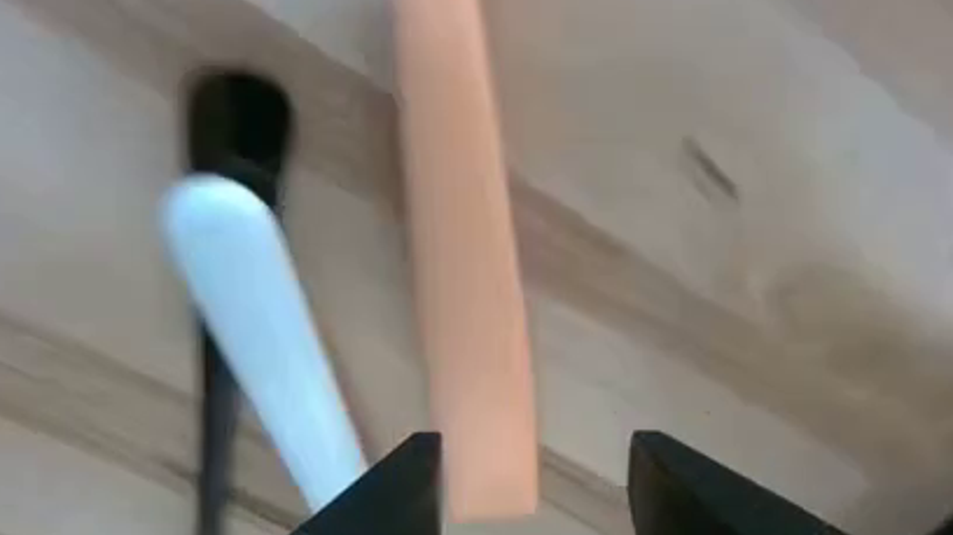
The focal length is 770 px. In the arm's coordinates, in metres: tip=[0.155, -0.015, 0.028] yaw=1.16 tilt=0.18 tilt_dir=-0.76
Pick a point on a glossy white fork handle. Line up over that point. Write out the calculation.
Glossy white fork handle: at (230, 248)
Where the gripper would land: (553, 338)
Error right in the image ≈ -0.055 m
Error up in the image ≈ 0.021 m
Image right, in the arm's axes = (cos(yaw), sin(yaw)) = (cos(1.16), sin(1.16)) = (0.399, 0.917)
Image up, in the arm's axes = (-sin(yaw), cos(yaw)) = (-0.917, 0.399)
Move = error right · image right + error up · image up = -0.055 · (0.399, 0.917) + 0.021 · (-0.917, 0.399) = (-0.041, -0.042) m
Target = tip + move = (0.155, -0.015) + (-0.041, -0.042) = (0.114, -0.057) m
Length of the move = √((-0.041)² + (-0.042)²) = 0.059 m
Lined up to begin with (within 0.02 m)? 0.059 ≥ 0.02, so no
